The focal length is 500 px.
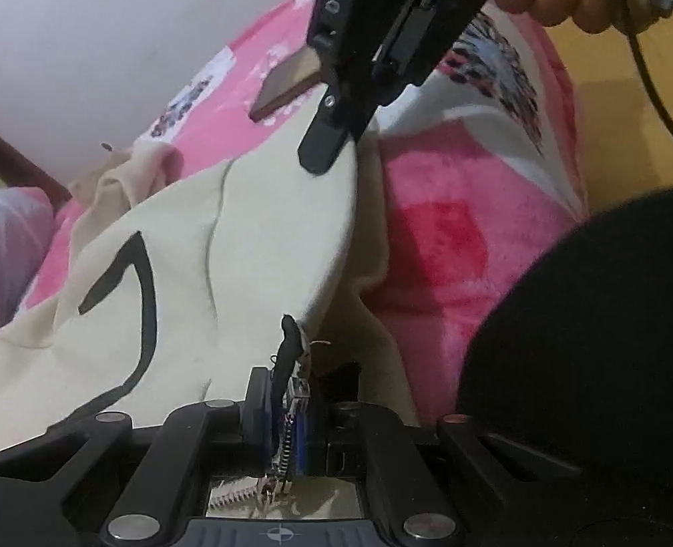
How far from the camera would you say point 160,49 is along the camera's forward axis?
141.2 cm

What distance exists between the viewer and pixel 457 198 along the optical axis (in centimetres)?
20.6

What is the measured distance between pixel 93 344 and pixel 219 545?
0.27 meters

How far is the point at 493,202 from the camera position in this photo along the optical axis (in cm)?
20.1

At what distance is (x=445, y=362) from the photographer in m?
0.16

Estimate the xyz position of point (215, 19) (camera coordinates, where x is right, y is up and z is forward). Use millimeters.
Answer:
(-349, 766, 1327)

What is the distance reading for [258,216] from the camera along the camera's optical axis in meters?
0.24

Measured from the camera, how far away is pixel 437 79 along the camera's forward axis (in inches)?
10.38

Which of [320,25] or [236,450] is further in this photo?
[320,25]

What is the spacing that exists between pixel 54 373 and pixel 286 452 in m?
0.29

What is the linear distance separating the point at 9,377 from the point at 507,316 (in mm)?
451

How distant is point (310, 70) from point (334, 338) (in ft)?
0.88

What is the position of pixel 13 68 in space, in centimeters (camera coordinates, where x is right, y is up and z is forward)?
(-119.3, 77.5, 146.4)

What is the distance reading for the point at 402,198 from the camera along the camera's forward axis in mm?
219

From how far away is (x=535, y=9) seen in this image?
0.17 metres

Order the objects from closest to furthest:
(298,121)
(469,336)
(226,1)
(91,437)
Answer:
(91,437), (469,336), (298,121), (226,1)

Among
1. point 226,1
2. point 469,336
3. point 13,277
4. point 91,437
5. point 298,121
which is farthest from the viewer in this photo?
point 226,1

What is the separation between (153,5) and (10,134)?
0.98 m

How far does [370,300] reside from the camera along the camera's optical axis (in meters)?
0.19

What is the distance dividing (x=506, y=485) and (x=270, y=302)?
135 millimetres

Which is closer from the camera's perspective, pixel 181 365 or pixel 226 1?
pixel 181 365

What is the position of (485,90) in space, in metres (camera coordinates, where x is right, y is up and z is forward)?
(0.086, 0.101, 0.258)
